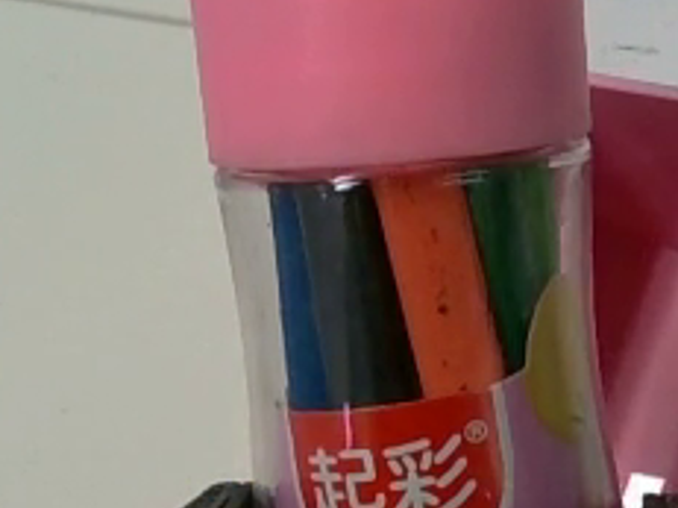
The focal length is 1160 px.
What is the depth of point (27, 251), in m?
0.230
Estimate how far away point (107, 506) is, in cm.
20.4
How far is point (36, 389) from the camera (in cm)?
21.8
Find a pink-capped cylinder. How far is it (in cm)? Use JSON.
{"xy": [385, 4], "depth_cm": 10.9}
